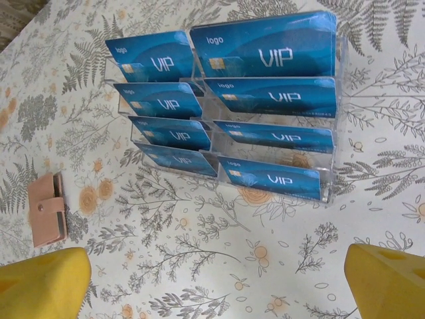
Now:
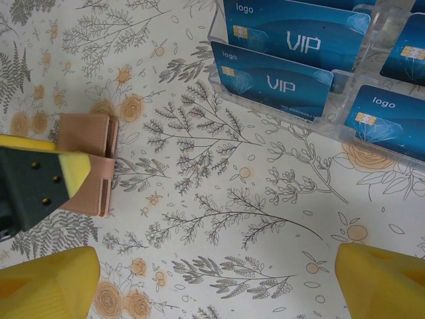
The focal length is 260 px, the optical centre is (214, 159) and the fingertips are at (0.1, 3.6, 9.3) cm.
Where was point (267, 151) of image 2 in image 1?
[194, 203]
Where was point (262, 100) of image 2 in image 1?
[182, 169]
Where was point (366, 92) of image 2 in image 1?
[222, 159]
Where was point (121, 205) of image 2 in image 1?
[109, 264]
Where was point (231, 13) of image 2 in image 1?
[138, 125]
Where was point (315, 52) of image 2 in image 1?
[190, 139]
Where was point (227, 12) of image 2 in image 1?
[136, 125]
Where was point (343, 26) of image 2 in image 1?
[191, 126]
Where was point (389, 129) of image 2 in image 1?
[250, 177]
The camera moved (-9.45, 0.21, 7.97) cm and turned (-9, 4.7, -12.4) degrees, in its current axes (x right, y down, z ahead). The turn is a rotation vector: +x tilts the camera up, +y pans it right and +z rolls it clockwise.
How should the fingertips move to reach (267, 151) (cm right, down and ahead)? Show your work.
Same point in image 1: (194, 203)
Lens distortion: small
Corrected for the turn = (194, 203) rotated by (9, -4.7, 12.4) degrees = (168, 155)
Disparity in x = 168 - 267 = -99 px
Pixels from centre = 168 - 214 = -46 px
Depth = (focal length * move right - pixels from centre * move ahead) / disparity = (260 * (-9.45) - (-46) * 7.97) / (-99) = (-2457 - (-366.62)) / (-99) = -2090.38 / (-99) = 21.1 cm
Right of the camera = (x - centre x) * depth / focal length = (267 - 214) * 21.1 / 260 = 4.3 cm
Down from the camera = (y - centre y) * depth / focal length = (151 - 159) * 21.1 / 260 = -0.6 cm
From the fingertips = (right, down, depth) - fingertips = (4.3, -0.6, 21.1) - (0.1, 3.6, 9.3) = (4.2, -4.2, 11.8) cm
Between the fingers? no
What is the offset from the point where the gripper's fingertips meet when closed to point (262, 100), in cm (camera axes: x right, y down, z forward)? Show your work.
Same point in image 1: (182, 169)
Lens distortion: small
Corrected for the turn = (182, 169) rotated by (9, -4.7, 12.4) degrees = (163, 119)
Disparity in x = 163 - 262 = -99 px
Pixels from centre = 163 - 214 = -51 px
Depth = (focal length * move right - pixels from centre * move ahead) / disparity = (260 * (-9.45) - (-51) * 7.97) / (-99) = (-2457 - (-406.47)) / (-99) = -2050.53 / (-99) = 20.7 cm
Right of the camera = (x - centre x) * depth / focal length = (262 - 214) * 20.7 / 260 = 3.8 cm
Down from the camera = (y - centre y) * depth / focal length = (100 - 159) * 20.7 / 260 = -4.7 cm
From the fingertips = (right, down, depth) - fingertips = (3.8, -4.7, 20.7) - (0.1, 3.6, 9.3) = (3.7, -8.3, 11.4) cm
Between the fingers? no
